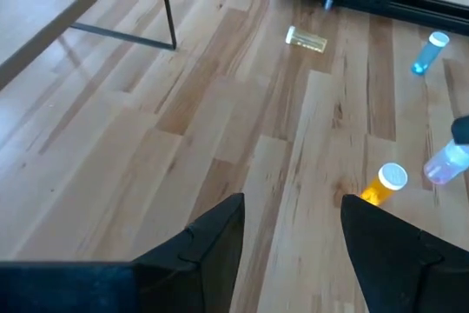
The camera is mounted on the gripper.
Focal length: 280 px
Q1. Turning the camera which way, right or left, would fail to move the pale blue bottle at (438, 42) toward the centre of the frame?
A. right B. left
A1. B

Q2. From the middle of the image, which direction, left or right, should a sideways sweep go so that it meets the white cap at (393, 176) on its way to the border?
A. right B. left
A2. A

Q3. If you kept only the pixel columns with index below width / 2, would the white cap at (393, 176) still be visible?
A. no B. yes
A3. A

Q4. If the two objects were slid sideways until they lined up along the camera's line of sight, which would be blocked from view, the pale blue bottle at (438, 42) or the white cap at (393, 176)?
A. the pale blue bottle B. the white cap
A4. A

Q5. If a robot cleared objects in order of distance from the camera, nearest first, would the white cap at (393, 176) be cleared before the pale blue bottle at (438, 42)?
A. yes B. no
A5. A

